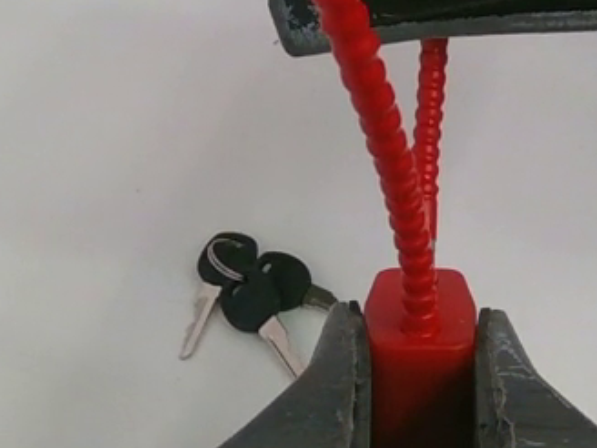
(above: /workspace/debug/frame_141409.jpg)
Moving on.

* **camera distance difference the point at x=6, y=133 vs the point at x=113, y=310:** 0.074 m
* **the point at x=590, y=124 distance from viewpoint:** 0.333 m
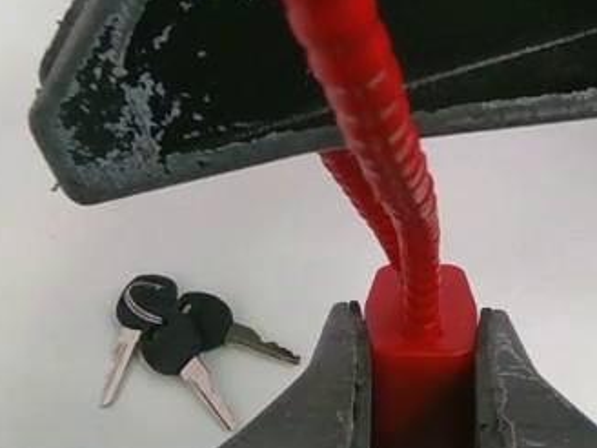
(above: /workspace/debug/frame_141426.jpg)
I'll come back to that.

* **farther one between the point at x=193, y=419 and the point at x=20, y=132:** the point at x=20, y=132
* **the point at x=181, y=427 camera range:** 0.289 m
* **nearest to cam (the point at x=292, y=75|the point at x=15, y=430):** the point at x=292, y=75
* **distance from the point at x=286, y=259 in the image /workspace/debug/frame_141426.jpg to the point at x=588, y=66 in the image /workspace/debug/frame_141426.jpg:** 0.249 m
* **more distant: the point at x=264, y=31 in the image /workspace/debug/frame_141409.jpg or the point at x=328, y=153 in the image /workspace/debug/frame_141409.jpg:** the point at x=264, y=31 in the image /workspace/debug/frame_141409.jpg
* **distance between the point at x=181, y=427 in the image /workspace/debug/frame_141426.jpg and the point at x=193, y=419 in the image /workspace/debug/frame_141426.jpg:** 0.005 m
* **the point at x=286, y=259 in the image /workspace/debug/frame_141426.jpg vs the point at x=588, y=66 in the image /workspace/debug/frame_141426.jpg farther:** the point at x=286, y=259 in the image /workspace/debug/frame_141426.jpg
